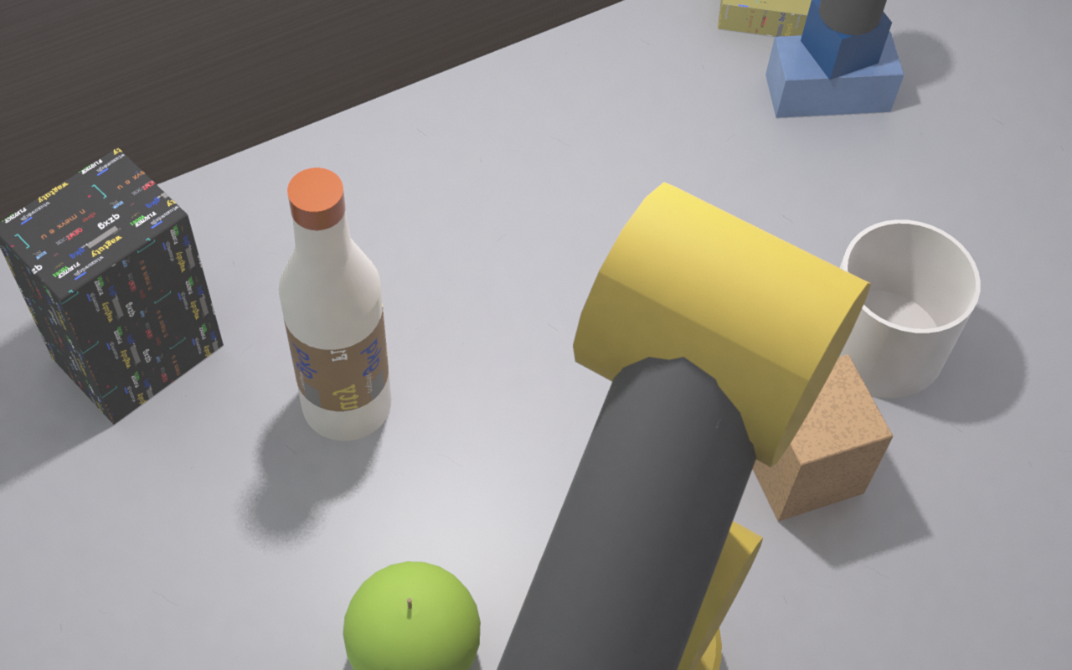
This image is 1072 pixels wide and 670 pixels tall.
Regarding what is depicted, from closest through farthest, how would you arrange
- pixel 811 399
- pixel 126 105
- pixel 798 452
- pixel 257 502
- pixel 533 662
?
pixel 533 662, pixel 811 399, pixel 798 452, pixel 257 502, pixel 126 105

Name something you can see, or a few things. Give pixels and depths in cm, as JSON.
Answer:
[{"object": "block", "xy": [842, 47], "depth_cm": 106.7}, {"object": "mug", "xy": [911, 296], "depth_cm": 103.6}]

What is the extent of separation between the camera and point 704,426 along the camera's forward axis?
558 mm

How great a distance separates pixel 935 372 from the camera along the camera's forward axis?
99.0 centimetres

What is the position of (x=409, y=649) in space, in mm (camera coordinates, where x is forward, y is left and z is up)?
(821, 71, -177)

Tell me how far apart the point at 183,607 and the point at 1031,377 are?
0.588m

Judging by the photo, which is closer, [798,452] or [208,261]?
[798,452]

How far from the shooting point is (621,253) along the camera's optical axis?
56.9 cm

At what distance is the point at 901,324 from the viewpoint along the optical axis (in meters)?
1.028

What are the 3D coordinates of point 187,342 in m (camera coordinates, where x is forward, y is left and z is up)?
(0.967, 0.231, -0.005)

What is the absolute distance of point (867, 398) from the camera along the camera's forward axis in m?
0.905

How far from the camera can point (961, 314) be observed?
97.9 cm

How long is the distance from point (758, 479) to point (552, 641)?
0.439 meters

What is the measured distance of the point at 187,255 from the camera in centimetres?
90.3

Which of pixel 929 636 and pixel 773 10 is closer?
pixel 929 636

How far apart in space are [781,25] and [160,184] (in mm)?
499

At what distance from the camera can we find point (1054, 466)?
3.203 feet

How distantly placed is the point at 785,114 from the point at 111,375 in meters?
0.539
